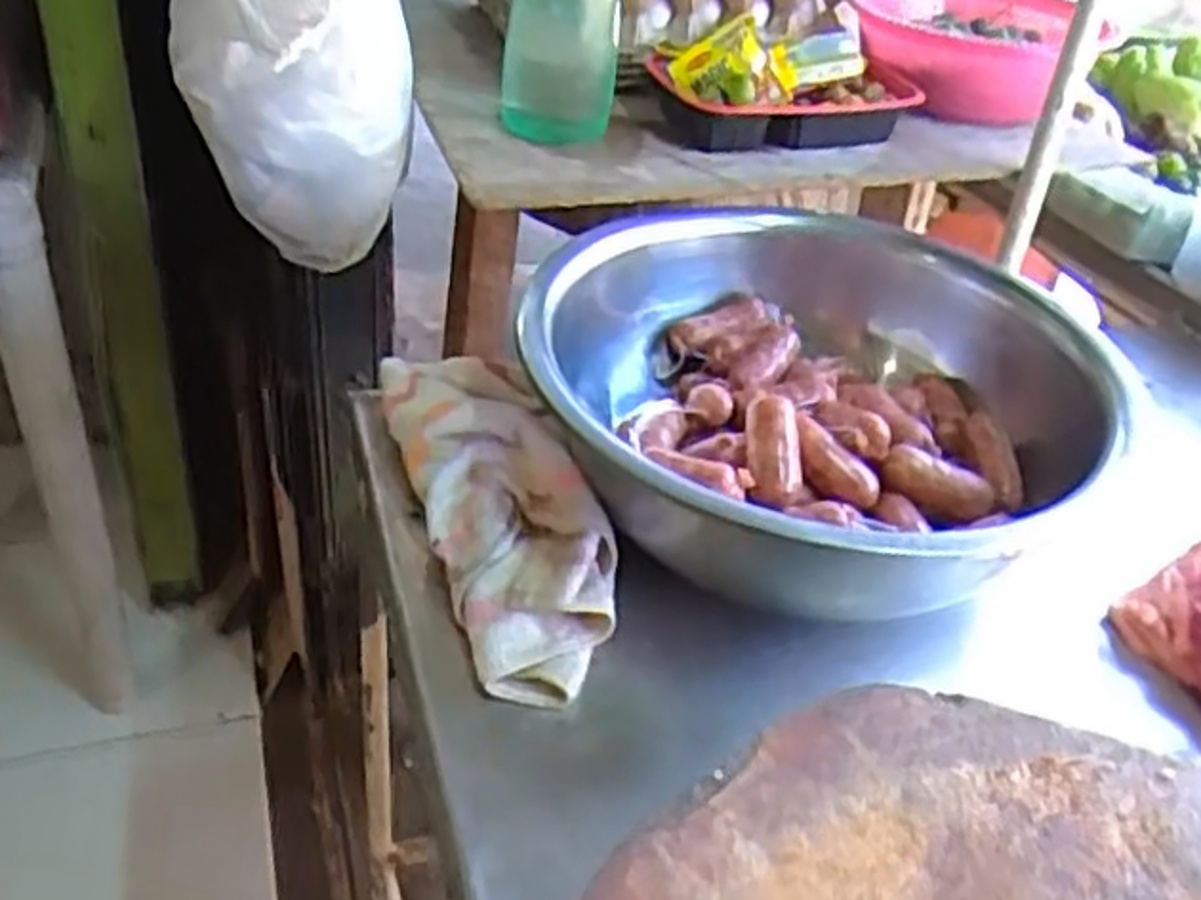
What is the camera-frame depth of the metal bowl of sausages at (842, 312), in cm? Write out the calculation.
Edge pixels: (530, 277), (1105, 501)
True span across the line of sight ~ 39.7 cm
Span in pixels = sqrt((1105 - 530)**2 + (501 - 277)**2) = 617 px
Focal length ~ 1150 px
Depth = focal length * true span / span in pixels = 1150 * 39.7 / 617 = 74.0 cm
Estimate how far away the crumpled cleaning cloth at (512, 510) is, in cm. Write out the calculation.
Edge pixels: (453, 357), (574, 700)
True span across the line of sight ~ 22.7 cm
Span in pixels = sqrt((574 - 453)**2 + (700 - 357)**2) = 364 px
Depth = focal length * true span / span in pixels = 1150 * 22.7 / 364 = 71.7 cm
